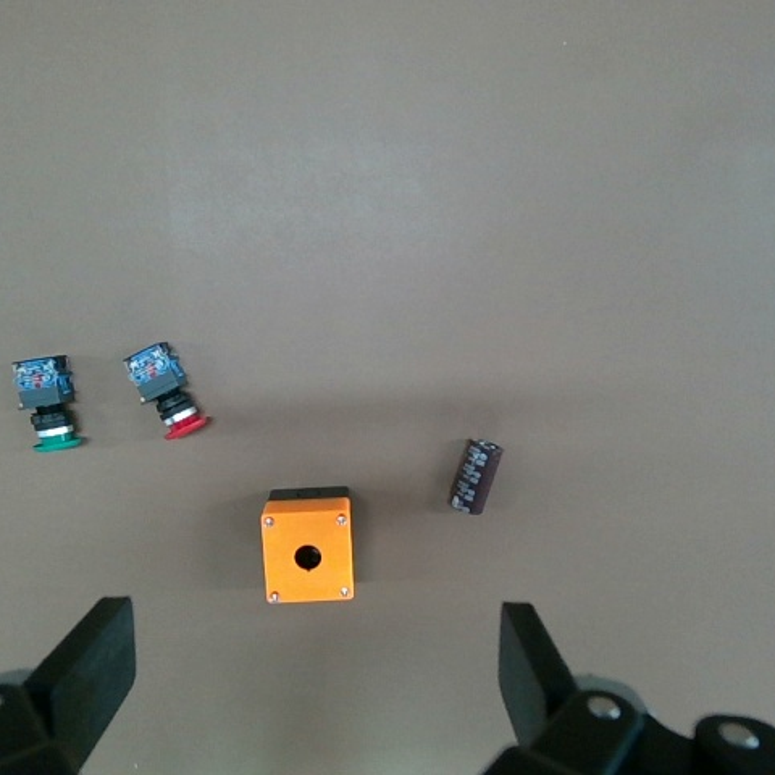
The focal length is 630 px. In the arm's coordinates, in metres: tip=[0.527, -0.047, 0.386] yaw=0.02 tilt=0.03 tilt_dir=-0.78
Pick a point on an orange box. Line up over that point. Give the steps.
Orange box: at (304, 523)
Where the gripper would land: (337, 397)
Gap right in the picture ≈ -0.029 m
Gap up in the picture ≈ -0.094 m
Picture right, in the arm's axes = (cos(yaw), sin(yaw)) = (cos(0.02), sin(0.02)) = (1.000, 0.020)
Picture up, in the arm's axes = (-sin(yaw), cos(yaw)) = (-0.020, 1.000)
Move = gap right · picture right + gap up · picture up = -0.029 · (1.000, 0.020) + (-0.094) · (-0.020, 1.000) = (-0.027, -0.095) m
Goal = tip + move = (0.527, -0.047) + (-0.027, -0.095) = (0.500, -0.142) m
Length of the move = √((-0.027)² + (-0.095)²) = 0.099 m
Lined up before moving (within 0.02 m)? 0.099 ≥ 0.02, so no
